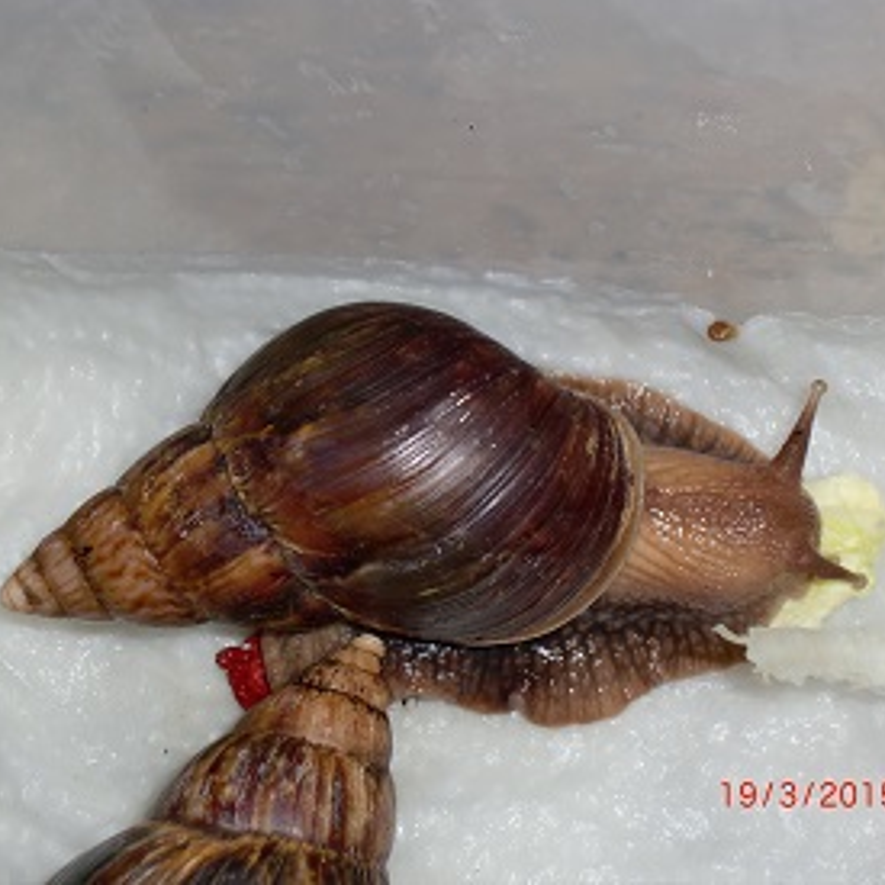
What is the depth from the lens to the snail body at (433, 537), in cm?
39.0
